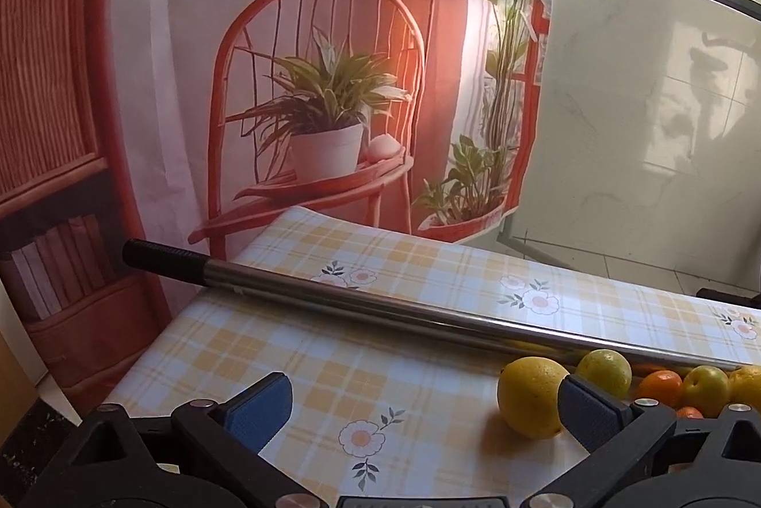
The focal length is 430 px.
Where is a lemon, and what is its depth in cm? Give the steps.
Pixel: (529, 381)
Edges: (525, 436), (536, 356)
Size in the image = √((536 - 525)² + (436 - 356)²) = 81 px
Physical size ≈ 5.4 cm
Distance from the camera = focal length · physical size / size in the image = 430 · 5.4 / 81 = 28.7 cm
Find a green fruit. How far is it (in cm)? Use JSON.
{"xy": [605, 368], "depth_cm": 29.4}
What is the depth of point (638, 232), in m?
1.39
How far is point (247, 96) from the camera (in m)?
0.51
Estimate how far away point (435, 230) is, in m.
0.99
